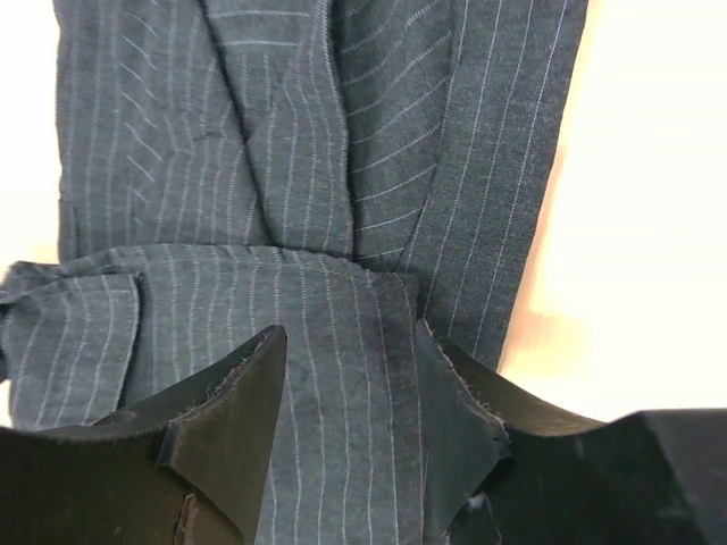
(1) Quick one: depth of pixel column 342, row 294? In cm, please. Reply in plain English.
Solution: The range from the camera to pixel column 342, row 294 is 17.5 cm.
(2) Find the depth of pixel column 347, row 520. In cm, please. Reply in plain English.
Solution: Measured from the camera, pixel column 347, row 520 is 18.9 cm away.
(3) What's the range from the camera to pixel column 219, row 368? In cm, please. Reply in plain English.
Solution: In this image, the depth of pixel column 219, row 368 is roughly 10.3 cm.
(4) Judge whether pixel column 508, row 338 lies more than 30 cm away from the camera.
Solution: No
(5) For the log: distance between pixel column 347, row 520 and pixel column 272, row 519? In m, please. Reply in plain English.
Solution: The 3D distance between pixel column 347, row 520 and pixel column 272, row 519 comes to 0.039 m.
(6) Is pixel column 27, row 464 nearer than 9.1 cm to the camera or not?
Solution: Yes
